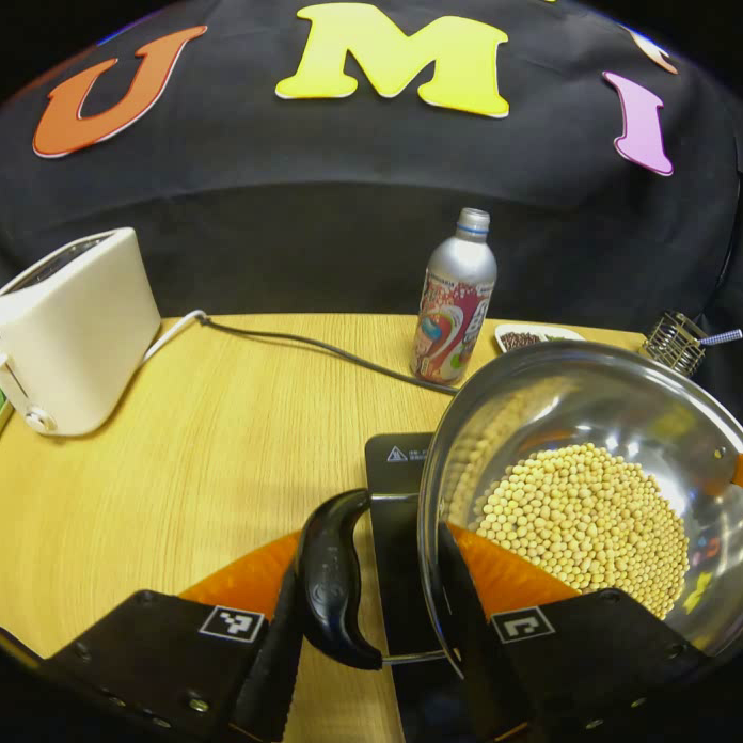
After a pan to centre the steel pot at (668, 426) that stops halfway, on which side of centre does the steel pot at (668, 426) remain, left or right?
right
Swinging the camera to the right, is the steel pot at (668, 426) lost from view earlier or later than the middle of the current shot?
later
